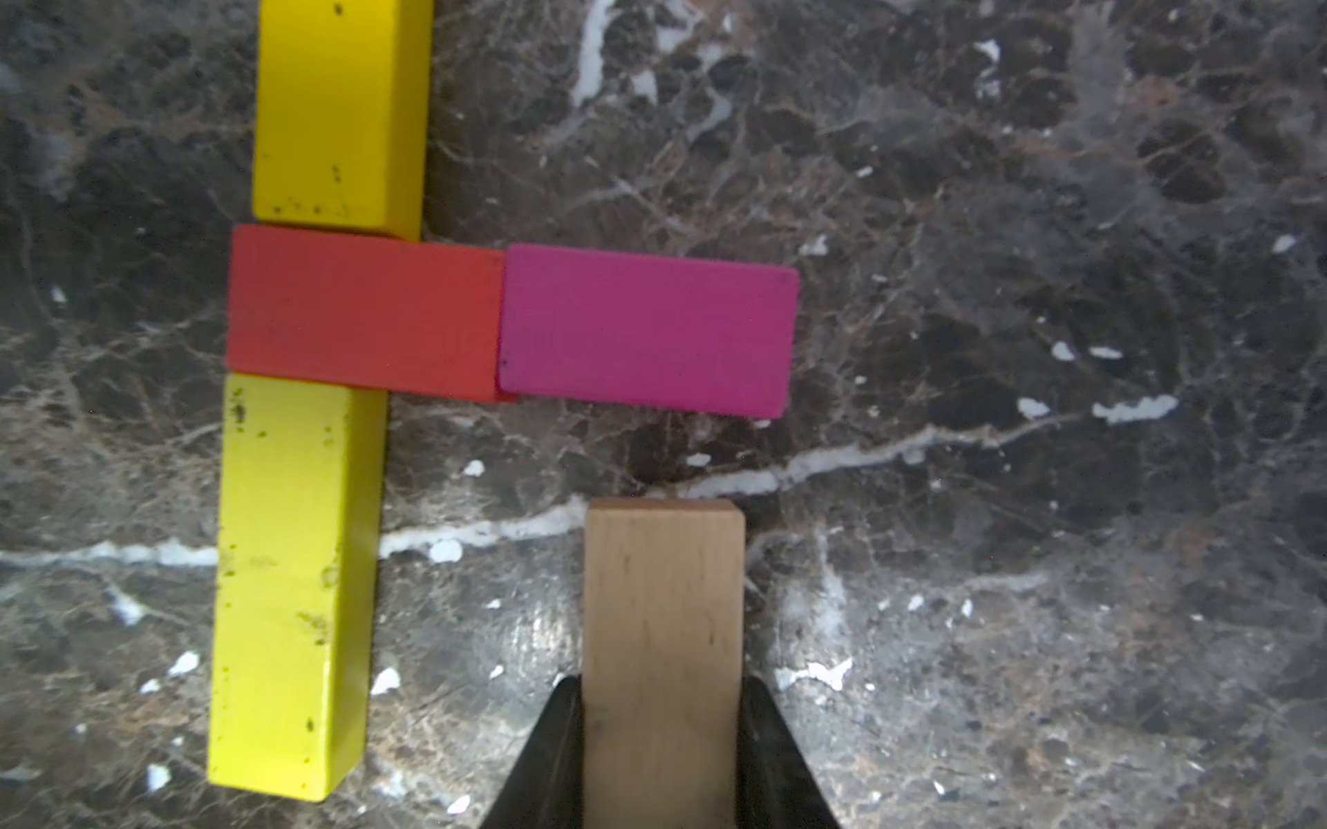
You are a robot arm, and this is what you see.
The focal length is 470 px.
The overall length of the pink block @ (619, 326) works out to 59 mm.
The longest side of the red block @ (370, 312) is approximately 59 mm.
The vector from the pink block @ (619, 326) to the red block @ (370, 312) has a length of 53 mm.
